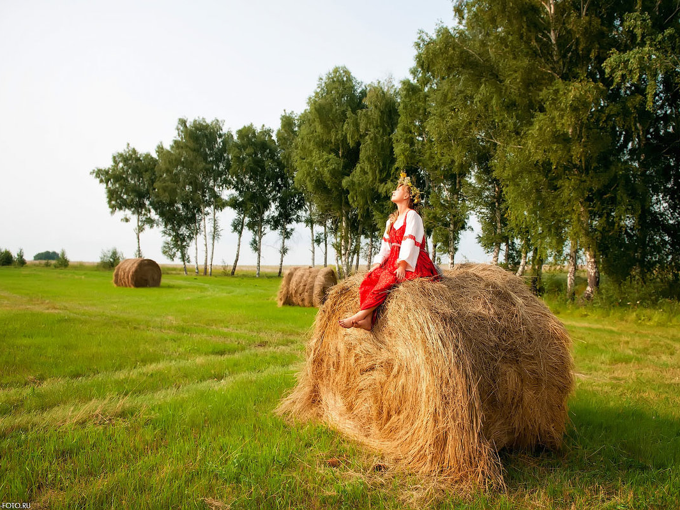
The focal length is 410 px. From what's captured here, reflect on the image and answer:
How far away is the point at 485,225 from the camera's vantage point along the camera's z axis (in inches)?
855

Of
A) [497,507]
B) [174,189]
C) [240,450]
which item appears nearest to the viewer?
[497,507]

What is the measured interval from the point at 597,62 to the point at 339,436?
1735cm

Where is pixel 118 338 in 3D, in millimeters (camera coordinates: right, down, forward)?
(-4456, 1682, 8302)

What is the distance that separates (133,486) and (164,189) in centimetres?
3931

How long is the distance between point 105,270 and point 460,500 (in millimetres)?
44679

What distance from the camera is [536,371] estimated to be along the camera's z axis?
154 inches

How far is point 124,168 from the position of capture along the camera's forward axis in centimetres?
4369

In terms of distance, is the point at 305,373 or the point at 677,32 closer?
the point at 305,373

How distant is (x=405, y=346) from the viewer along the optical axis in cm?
383

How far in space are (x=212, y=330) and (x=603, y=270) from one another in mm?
14489

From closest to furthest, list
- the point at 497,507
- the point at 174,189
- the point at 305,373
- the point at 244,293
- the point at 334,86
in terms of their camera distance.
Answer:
the point at 497,507, the point at 305,373, the point at 244,293, the point at 334,86, the point at 174,189

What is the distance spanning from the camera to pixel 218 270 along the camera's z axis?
4787cm

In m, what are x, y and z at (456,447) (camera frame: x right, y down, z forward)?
(0.94, 1.55, 3.30)

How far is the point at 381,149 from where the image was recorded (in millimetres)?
27305

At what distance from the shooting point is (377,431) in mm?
4042

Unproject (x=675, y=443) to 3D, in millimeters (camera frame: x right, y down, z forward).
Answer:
(3333, 1876, 4013)

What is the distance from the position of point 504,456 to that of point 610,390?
311 cm

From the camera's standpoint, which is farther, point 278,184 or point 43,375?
point 278,184

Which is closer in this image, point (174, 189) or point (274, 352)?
point (274, 352)

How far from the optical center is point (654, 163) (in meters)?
15.4

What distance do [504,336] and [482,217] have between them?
763 inches

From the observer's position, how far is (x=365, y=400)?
4301mm
